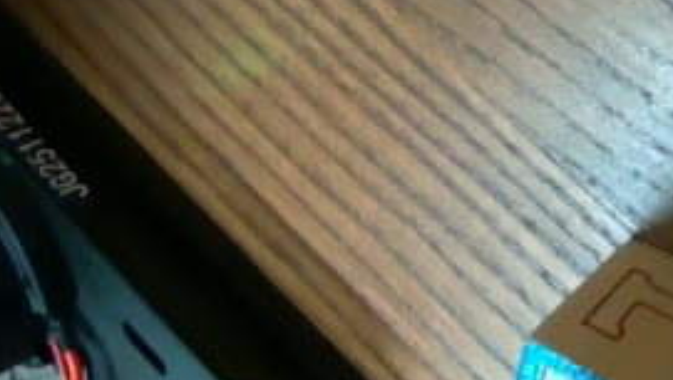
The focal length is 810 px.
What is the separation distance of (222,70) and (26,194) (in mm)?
55

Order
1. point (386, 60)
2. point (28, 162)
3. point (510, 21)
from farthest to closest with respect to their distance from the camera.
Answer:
1. point (28, 162)
2. point (386, 60)
3. point (510, 21)

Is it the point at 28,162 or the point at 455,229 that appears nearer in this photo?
the point at 455,229

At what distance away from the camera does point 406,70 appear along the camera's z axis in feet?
0.462

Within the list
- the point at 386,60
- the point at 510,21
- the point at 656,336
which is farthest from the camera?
the point at 386,60

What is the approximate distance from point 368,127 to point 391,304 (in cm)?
4.0

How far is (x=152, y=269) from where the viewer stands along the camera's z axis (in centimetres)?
19.0

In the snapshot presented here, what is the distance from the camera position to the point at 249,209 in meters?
0.195

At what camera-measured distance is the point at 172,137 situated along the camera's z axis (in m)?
0.206

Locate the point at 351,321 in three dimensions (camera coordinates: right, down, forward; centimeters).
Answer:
(0.4, 3.0, 18.3)

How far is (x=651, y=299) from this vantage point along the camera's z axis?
4.18 inches

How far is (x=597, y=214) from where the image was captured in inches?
4.85

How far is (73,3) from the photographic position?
0.699ft

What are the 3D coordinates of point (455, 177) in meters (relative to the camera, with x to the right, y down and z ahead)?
(0.022, -0.002, 0.143)

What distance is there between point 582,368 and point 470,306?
0.181 feet

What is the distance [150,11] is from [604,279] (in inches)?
4.85

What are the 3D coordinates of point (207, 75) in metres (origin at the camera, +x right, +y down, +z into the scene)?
(-0.027, -0.025, 0.185)

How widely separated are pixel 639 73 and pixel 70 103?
15.5cm

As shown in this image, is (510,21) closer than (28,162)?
Yes

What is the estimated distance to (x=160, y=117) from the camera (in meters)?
0.206

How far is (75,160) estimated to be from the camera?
206 millimetres

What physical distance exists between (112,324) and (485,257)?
0.310 ft
